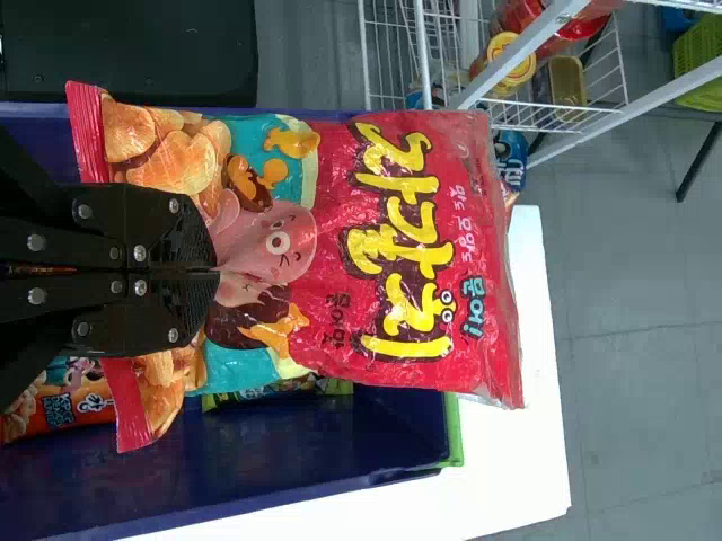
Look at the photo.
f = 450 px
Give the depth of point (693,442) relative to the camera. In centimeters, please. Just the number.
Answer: 133.8
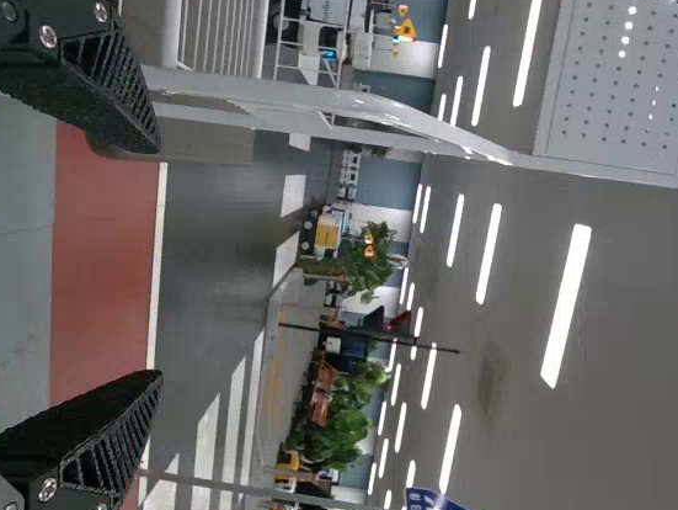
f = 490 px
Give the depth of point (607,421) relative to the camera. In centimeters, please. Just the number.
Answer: 290.4
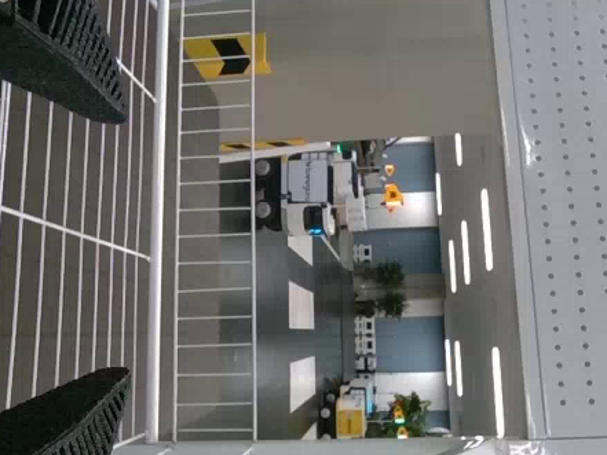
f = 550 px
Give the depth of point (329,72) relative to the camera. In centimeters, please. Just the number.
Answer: 178.9
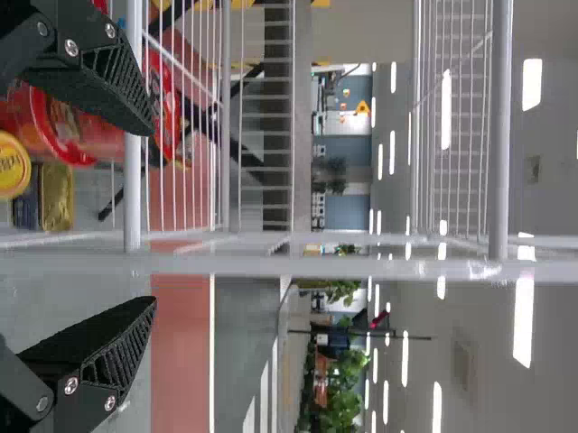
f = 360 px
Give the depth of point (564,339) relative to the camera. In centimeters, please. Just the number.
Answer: 219.5
